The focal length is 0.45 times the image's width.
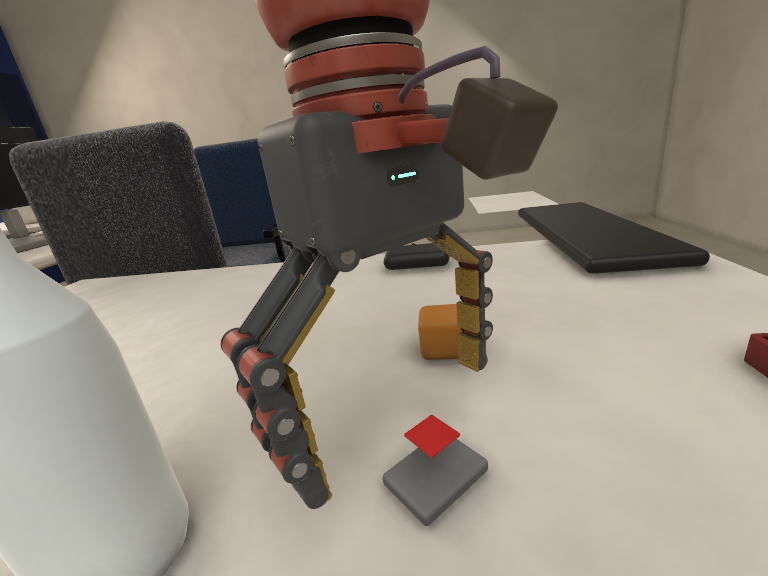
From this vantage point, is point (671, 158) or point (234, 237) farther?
point (671, 158)

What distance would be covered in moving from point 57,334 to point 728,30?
4.001 meters

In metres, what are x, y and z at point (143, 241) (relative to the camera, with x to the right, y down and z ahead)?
(-0.616, -0.119, 0.933)

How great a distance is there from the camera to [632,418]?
27.3 centimetres

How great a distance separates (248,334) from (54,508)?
114mm

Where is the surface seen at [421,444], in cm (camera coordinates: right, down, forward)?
(2.3, 9.7, 22.5)

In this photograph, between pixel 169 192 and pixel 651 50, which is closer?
pixel 169 192

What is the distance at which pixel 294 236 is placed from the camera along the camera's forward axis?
16.8 cm

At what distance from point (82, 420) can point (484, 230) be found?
3.943 meters

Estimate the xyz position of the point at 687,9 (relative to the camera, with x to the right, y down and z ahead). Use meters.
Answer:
(2.474, -2.270, 2.970)

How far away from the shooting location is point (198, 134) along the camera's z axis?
383.8 centimetres

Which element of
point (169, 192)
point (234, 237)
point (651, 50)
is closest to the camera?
point (169, 192)

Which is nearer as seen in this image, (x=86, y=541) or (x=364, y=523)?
(x=86, y=541)

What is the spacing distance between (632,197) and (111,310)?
423.6cm

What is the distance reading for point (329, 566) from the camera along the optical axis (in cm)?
20.2

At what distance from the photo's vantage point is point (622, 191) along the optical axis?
3.563 meters

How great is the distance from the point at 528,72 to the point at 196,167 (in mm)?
3399

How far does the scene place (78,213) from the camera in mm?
925

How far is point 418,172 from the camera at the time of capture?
0.170 metres

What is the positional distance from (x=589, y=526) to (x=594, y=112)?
402.4cm

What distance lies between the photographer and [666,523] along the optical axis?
0.201 metres

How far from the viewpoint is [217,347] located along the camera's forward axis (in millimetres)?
465

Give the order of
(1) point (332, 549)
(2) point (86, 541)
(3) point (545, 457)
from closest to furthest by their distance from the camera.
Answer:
(2) point (86, 541) < (1) point (332, 549) < (3) point (545, 457)
